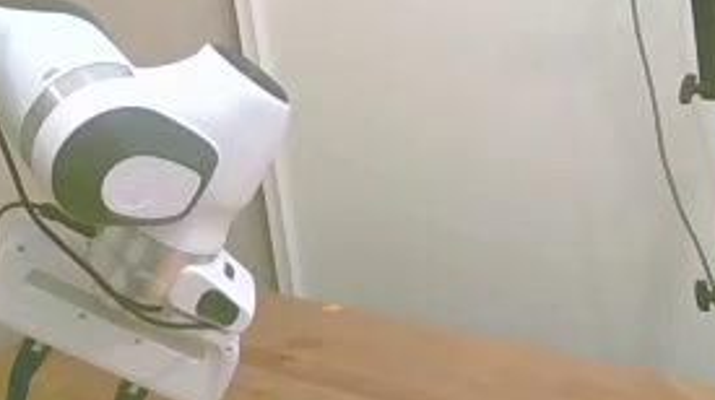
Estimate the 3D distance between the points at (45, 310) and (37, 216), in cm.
6.8
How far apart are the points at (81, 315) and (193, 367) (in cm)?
9.1
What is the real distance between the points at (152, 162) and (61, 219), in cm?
13.7
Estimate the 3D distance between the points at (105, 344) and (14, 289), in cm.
7.7
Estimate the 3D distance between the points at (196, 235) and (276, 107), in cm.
10.5
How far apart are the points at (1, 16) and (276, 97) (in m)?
0.188
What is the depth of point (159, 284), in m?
0.710
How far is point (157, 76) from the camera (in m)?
0.650
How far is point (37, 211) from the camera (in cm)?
72.5
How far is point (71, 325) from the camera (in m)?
0.741
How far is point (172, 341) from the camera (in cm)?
75.5
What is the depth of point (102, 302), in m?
0.740
